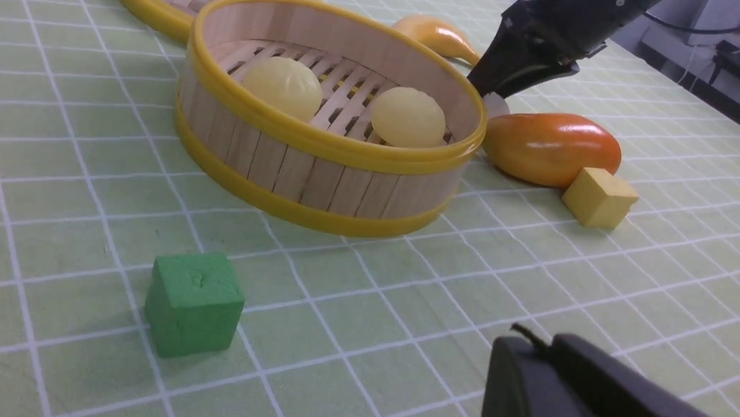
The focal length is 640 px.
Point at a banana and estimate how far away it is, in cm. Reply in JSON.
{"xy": [425, 27], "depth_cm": 66.2}
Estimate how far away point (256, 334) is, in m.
0.316
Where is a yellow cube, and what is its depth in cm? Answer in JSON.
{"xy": [600, 197], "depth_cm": 48.7}
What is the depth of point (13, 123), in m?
0.387
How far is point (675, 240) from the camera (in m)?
0.529
